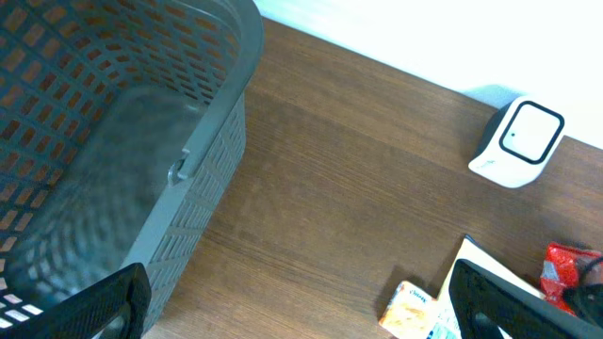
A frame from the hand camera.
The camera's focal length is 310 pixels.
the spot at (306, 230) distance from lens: 50 centimetres.
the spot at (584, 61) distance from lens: 43 centimetres.
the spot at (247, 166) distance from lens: 52 centimetres.
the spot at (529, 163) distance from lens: 47 centimetres.
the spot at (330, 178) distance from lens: 52 centimetres.
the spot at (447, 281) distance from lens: 48 centimetres.
